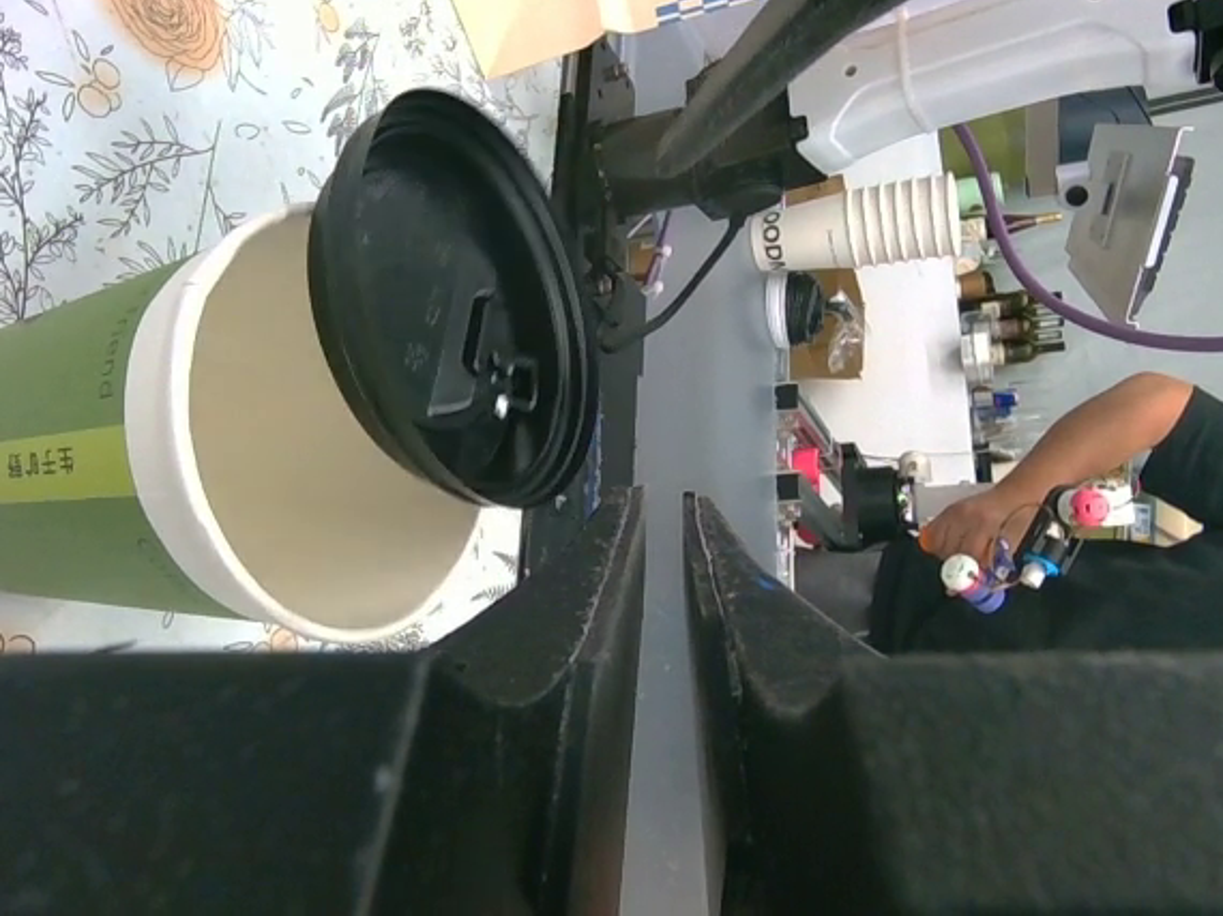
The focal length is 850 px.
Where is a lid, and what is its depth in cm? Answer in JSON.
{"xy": [440, 297], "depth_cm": 19.2}
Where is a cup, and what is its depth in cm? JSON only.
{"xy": [86, 468], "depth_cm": 14.3}
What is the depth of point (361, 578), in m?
0.18
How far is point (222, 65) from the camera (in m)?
0.28
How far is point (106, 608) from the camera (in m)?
0.23
